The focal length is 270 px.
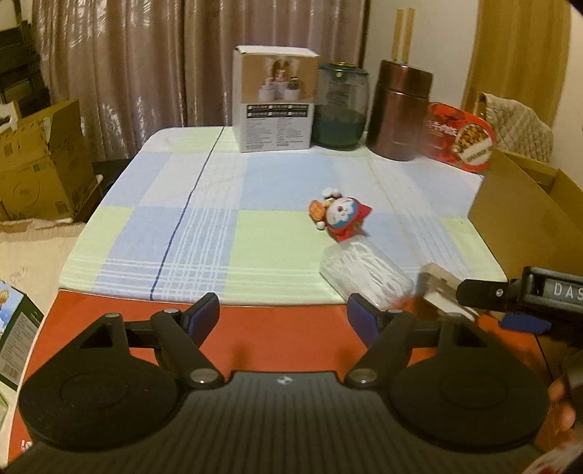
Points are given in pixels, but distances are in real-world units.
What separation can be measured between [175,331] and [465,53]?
831 millimetres

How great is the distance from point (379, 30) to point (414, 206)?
1025mm

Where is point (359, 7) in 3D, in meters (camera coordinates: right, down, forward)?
(0.367, -1.106, 0.960)

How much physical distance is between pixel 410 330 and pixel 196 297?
0.685 ft

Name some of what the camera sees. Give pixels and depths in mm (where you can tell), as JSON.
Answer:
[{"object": "table", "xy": [277, 339], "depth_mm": 222}, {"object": "clear plastic box", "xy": [364, 274]}, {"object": "checked cloth", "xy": [204, 233], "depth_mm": 312}]

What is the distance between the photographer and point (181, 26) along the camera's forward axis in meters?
0.949

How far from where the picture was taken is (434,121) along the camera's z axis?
497mm

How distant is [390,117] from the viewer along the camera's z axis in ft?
1.521

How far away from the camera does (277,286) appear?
264 millimetres

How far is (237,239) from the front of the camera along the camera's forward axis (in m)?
0.309

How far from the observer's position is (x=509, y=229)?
27.6cm

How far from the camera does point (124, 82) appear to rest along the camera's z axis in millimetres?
1111

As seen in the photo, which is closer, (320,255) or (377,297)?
(377,297)

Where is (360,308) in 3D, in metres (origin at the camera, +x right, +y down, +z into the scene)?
(0.035, 0.035, 0.119)

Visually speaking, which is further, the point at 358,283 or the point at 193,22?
the point at 193,22

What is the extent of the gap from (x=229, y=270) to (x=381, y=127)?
40.7 cm

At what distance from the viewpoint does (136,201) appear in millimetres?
350

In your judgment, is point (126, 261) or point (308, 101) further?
point (308, 101)
